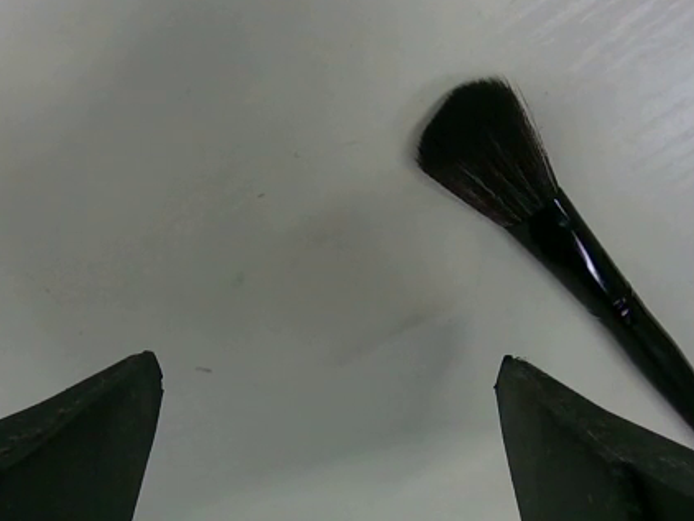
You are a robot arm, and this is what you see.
1. Of the two, the point at (x=528, y=196) and the point at (x=344, y=275), which one is farther back?
The point at (x=344, y=275)
2. how far away is the point at (x=481, y=316) from the camera in this shot
Approximately 0.171 meters
3. Who is nearer to the camera, the point at (x=431, y=224) or the point at (x=81, y=388)?
The point at (x=81, y=388)
4. For this image, is the point at (x=199, y=265) less than 0.37 meters away from the camera? Return a boolean.
True
5. How far off is the point at (x=410, y=291) from whoever took this picture?
Approximately 0.168 meters
6. Q: distance between the point at (x=481, y=316) and the point at (x=528, y=196)?
Approximately 0.039 meters
